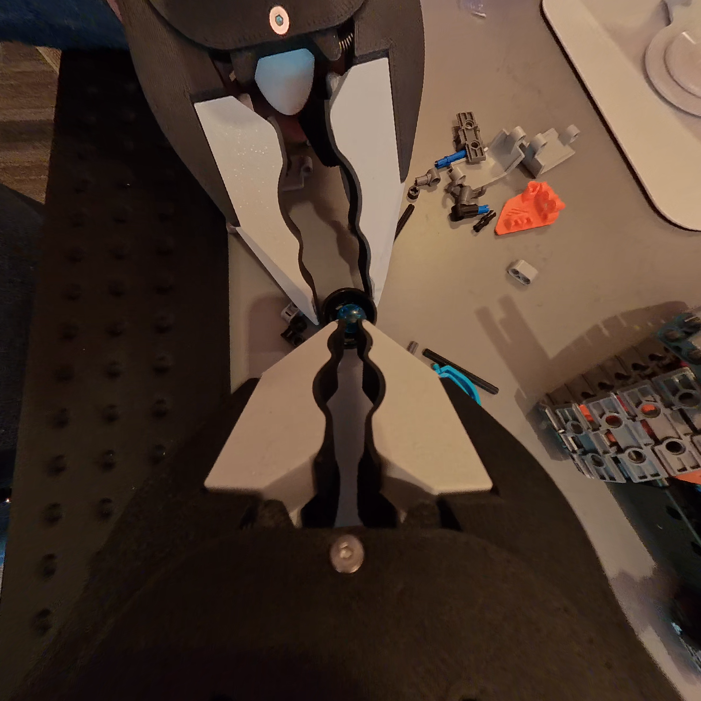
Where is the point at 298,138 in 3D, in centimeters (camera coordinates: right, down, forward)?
(-2.7, -10.8, 14.9)

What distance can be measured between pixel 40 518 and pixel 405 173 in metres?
0.224

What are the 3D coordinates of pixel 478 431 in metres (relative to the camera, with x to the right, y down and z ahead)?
(0.034, 0.021, 0.077)

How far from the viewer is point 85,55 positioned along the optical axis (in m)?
0.186

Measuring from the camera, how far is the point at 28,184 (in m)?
1.392

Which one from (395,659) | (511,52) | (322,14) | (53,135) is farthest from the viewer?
(511,52)

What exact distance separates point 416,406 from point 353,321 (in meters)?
0.077

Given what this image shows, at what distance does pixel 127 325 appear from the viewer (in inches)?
5.99

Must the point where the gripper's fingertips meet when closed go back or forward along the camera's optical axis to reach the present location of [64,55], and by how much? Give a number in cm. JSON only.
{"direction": "forward", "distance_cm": 3.4}

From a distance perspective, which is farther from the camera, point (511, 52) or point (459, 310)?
point (511, 52)

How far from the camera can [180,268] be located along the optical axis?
159mm

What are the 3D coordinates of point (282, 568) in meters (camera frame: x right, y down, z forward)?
(-0.011, 0.035, 0.047)

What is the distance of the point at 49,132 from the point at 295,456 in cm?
229.6

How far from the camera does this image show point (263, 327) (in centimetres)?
17.6

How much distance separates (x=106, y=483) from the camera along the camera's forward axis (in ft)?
0.450

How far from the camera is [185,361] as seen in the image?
150mm

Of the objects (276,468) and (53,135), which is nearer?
(276,468)

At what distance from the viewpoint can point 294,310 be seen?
17.2 cm

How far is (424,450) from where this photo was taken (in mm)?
71

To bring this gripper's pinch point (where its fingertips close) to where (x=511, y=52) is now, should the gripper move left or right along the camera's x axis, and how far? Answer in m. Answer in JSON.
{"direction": "right", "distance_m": 0.120}

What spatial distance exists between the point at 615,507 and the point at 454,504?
6.55 inches

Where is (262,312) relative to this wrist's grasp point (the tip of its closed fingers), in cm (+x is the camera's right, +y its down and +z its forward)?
(-5.3, -0.8, 2.5)

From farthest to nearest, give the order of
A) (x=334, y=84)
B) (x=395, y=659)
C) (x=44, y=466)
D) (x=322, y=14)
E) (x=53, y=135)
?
(x=53, y=135), (x=44, y=466), (x=334, y=84), (x=322, y=14), (x=395, y=659)

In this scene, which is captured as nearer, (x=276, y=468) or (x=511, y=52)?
(x=276, y=468)

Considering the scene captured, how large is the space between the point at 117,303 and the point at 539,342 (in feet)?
0.783

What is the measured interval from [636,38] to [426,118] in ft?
0.579

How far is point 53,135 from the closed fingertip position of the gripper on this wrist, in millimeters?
210
